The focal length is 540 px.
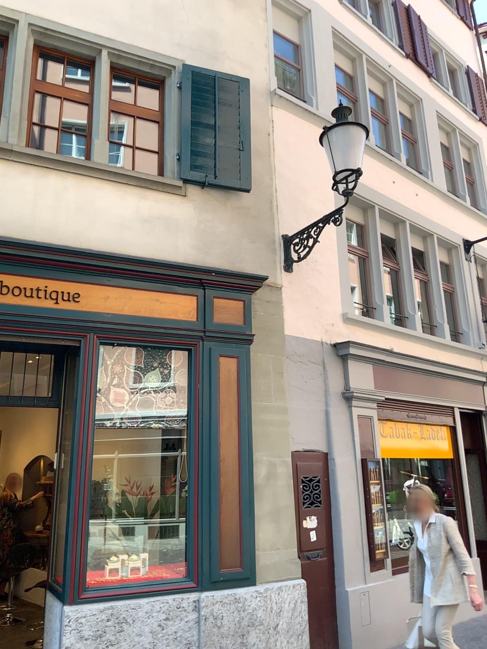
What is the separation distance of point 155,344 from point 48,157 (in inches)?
75.9

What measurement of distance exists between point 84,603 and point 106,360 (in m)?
1.91

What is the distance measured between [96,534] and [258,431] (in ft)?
5.41

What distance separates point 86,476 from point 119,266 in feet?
5.88

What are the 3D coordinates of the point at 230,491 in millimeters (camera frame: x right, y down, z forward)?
(-120, 1481, 4746)

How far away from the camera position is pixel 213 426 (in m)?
4.82

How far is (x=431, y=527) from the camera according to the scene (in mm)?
4480

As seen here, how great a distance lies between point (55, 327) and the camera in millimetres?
4508

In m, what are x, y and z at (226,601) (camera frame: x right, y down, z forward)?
(-0.15, 2.28, 4.45)

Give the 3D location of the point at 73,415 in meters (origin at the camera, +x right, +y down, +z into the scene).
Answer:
(-1.40, 0.76, 4.45)

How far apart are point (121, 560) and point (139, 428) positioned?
111cm

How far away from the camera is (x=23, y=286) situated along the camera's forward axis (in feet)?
14.6

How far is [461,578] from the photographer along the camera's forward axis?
4.37 m

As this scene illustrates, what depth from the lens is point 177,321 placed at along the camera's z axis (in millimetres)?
4980

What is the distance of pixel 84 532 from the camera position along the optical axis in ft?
13.8

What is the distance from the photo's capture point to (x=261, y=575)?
4.66 metres

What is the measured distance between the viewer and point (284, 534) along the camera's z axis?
490cm
